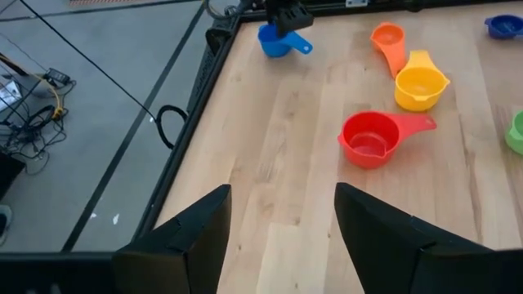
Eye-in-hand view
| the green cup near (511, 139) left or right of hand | Right. |
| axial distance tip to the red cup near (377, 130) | 13.0 inches. |
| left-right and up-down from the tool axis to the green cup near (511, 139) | Right by 13.5 inches; down by 2.3 inches. |
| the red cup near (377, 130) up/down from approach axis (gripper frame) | Down by 2.6 inches. |
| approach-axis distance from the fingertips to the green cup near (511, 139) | 10.3 inches. |
